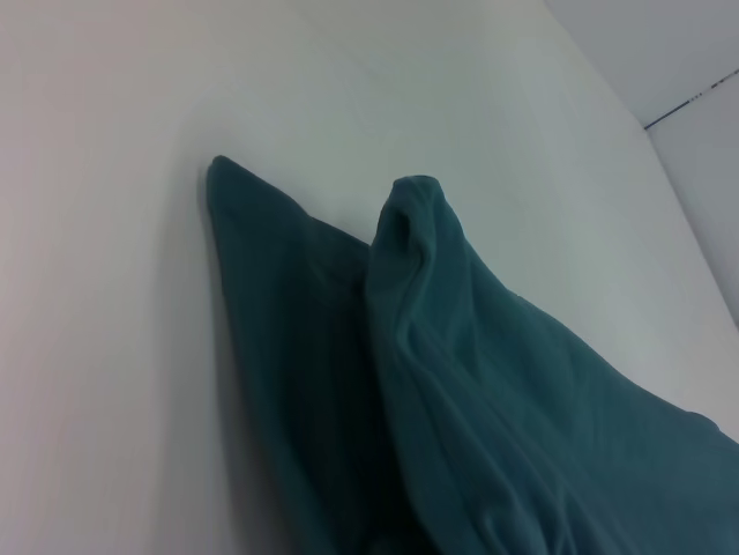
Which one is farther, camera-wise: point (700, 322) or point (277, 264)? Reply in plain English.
I think point (700, 322).
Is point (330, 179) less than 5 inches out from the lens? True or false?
false
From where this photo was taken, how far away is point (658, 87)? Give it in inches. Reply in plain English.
Looks like 44.5 inches.
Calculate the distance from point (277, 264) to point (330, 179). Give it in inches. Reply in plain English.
Close to 3.0 inches.
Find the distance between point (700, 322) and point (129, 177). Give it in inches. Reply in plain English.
29.2 inches or so.
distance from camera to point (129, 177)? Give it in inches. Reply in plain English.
Roughly 8.4 inches.
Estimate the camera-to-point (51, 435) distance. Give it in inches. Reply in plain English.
The depth is 6.2 inches.
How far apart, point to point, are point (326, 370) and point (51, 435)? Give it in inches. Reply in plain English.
Straight line: 3.8 inches.
